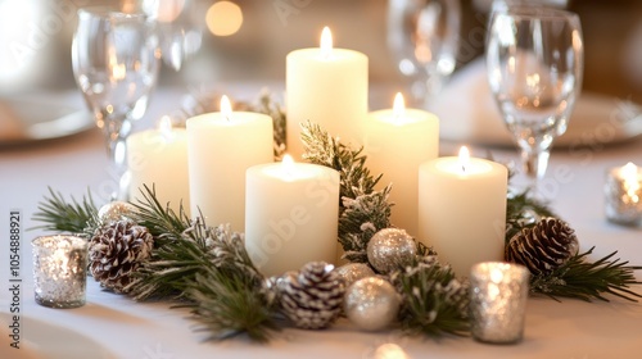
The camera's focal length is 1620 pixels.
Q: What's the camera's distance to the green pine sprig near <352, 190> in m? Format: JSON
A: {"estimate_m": 1.41}
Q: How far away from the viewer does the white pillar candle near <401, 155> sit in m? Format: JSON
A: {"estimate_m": 1.45}
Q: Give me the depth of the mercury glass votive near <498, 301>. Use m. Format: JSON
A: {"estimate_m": 1.26}
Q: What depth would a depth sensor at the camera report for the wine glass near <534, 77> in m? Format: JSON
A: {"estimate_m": 1.62}
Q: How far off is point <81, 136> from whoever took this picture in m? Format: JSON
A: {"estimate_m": 1.97}
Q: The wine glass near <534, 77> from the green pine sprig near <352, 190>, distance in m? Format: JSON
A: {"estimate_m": 0.30}
